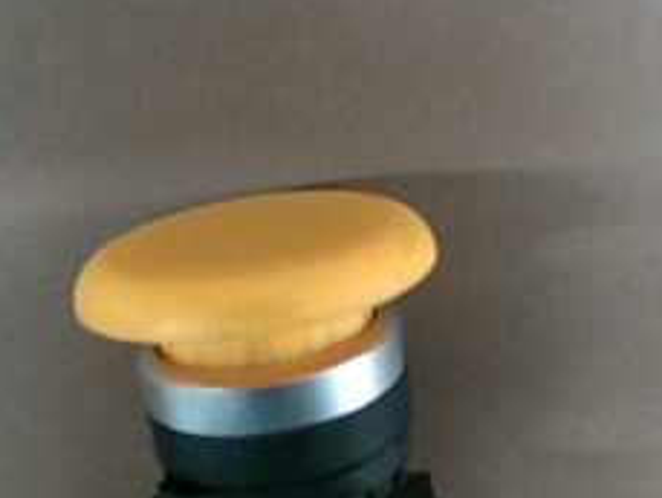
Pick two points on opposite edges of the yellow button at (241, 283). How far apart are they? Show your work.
Physical size ≈ 4.0 cm
Edge pixels: (75, 311), (434, 251)
Size in the image = √((434 - 75)² + (311 - 251)²) = 364 px
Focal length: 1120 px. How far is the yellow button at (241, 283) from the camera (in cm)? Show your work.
Depth = focal length · physical size / size in the image = 1120 · 4.0 / 364 = 12.3 cm
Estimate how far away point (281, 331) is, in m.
0.119
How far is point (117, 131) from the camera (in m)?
0.142
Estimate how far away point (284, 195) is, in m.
0.142
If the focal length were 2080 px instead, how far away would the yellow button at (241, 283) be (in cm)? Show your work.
Depth = focal length · physical size / size in the image = 2080 · 4.0 / 364 = 22.9 cm
